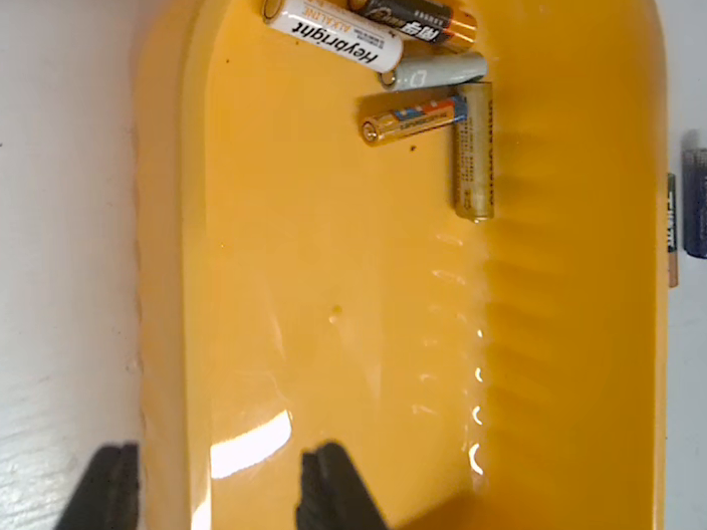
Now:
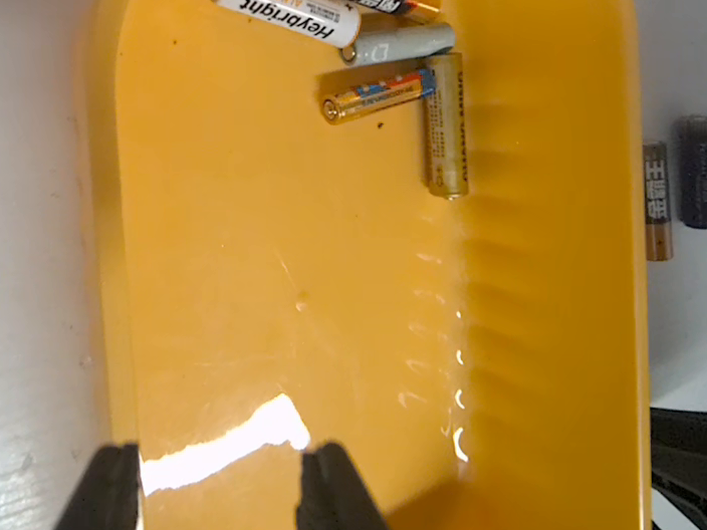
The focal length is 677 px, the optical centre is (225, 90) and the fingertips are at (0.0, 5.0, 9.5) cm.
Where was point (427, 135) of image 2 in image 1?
[456, 160]
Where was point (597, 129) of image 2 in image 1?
[621, 158]
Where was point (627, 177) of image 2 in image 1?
[651, 203]
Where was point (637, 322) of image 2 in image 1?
[656, 343]
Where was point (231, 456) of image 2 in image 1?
[262, 461]
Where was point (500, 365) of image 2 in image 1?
[517, 383]
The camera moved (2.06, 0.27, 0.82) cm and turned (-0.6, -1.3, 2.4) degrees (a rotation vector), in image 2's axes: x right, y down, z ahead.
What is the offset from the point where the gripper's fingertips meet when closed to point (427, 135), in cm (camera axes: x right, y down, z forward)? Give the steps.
Match in image 1: (456, 160)
Lens distortion: small
With the camera's turn undone = (456, 160) rotated by (0.6, 1.3, -2.4) degrees = (476, 143)
Parallax in x = 476 - 427 = 49 px
Pixels from centre = 476 - 225 = 251 px
Depth = (focal length * move right - pixels from centre * move ahead) / parallax = (677 * 2.06 - 251 * 0.82) / 49 = (1394.62 - 205.82) / 49 = 1188.8 / 49 = 24.3 cm
Right of the camera = (x - centre x) * depth / focal length = (427 - 225) * 24.3 / 677 = 7.3 cm
Down from the camera = (y - centre y) * depth / focal length = (135 - 90) * 24.3 / 677 = 1.6 cm
Offset = (right, down, depth) - fingertips = (7.3, 1.6, 24.3) - (0.0, 5.0, 9.5) = (7.3, -3.4, 14.8) cm
Between the fingers? no
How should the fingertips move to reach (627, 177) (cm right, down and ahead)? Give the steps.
Match in image 1: (651, 203)
Lens distortion: small
With the camera's turn undone = (651, 203) rotated by (0.6, 1.3, -2.4) degrees = (676, 179)
Parallax in x = 676 - 627 = 49 px
Pixels from centre = 676 - 225 = 451 px
Depth = (focal length * move right - pixels from centre * move ahead) / parallax = (677 * 2.06 - 451 * 0.82) / 49 = (1394.62 - 369.82) / 49 = 1024.8 / 49 = 20.9 cm
Right of the camera: about 12.5 cm
Down from the camera: about 2.5 cm
Offset = (right, down, depth) - fingertips = (12.5, 2.5, 20.9) - (0.0, 5.0, 9.5) = (12.5, -2.5, 11.4) cm
Between the fingers? no
